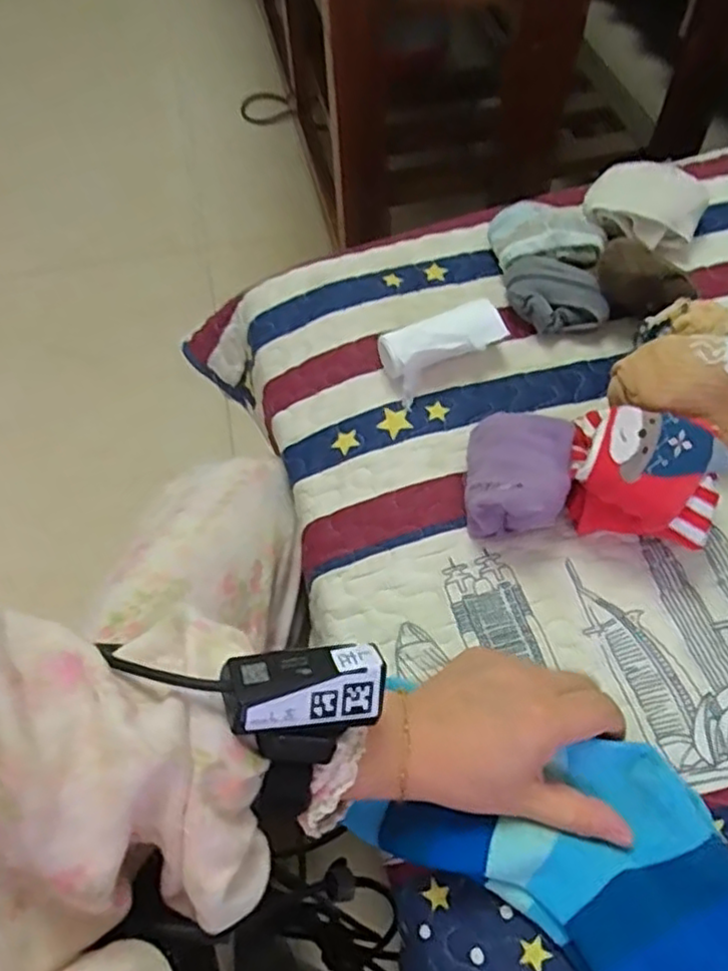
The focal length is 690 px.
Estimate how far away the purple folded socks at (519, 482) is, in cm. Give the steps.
Edge pixels: (519, 413), (519, 534)
Physical size ≈ 7.7 cm
Size in pixels = 534 − 413 = 121 px
Distance from the camera = focal length × physical size / size in pixels = 690 × 7.7 / 121 = 43.9 cm
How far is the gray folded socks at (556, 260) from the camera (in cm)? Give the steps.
Edge pixels: (543, 203), (543, 335)
Physical size ≈ 10.7 cm
Size in pixels = 335 − 203 = 132 px
Distance from the camera = focal length × physical size / size in pixels = 690 × 10.7 / 132 = 55.9 cm
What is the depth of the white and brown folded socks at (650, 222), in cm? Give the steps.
Edge pixels: (643, 160), (643, 318)
Physical size ≈ 12.6 cm
Size in pixels = 318 − 160 = 158 px
Distance from the camera = focal length × physical size / size in pixels = 690 × 12.6 / 158 = 55.0 cm
